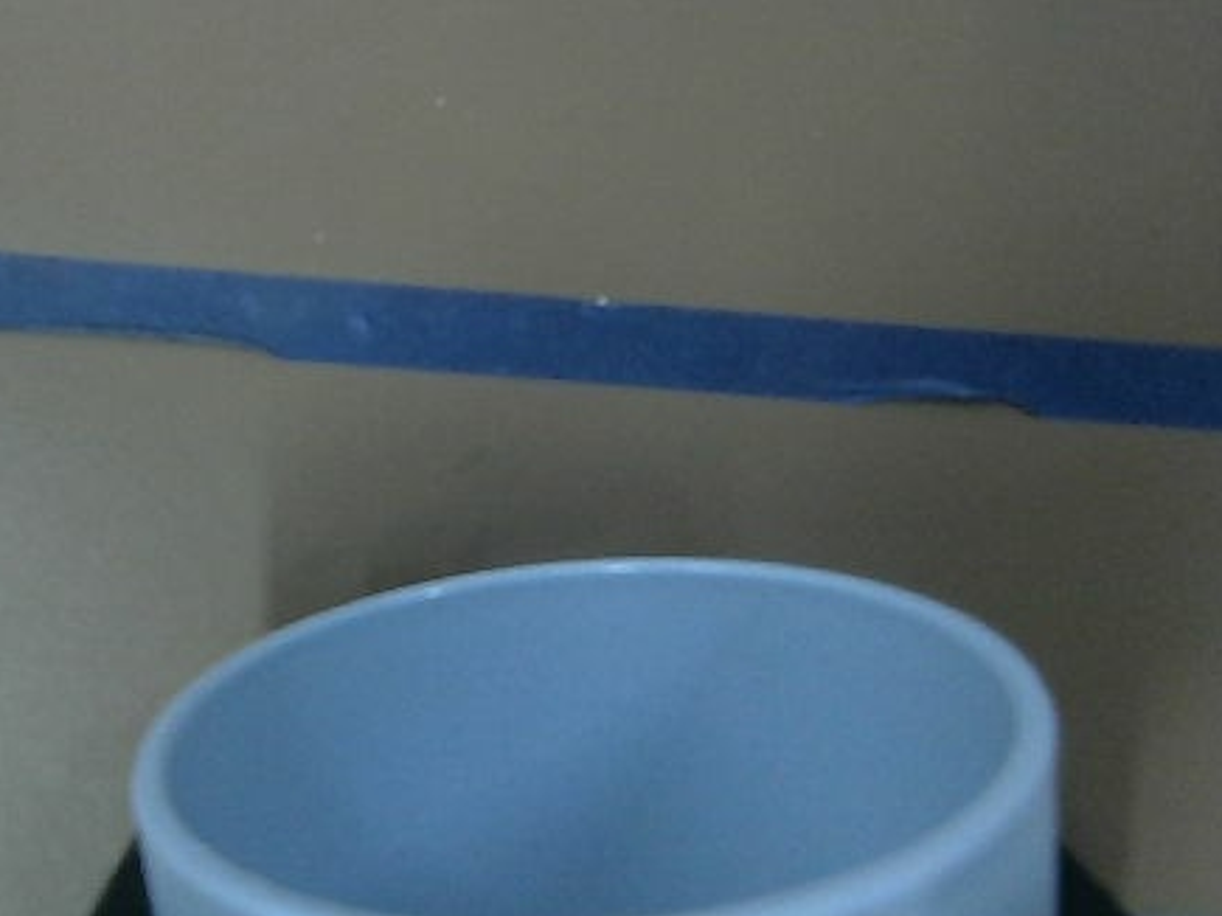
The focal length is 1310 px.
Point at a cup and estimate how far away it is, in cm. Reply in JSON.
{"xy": [591, 782], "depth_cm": 15.3}
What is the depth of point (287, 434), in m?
0.16
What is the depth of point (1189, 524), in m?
0.16
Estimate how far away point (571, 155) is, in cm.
15.7
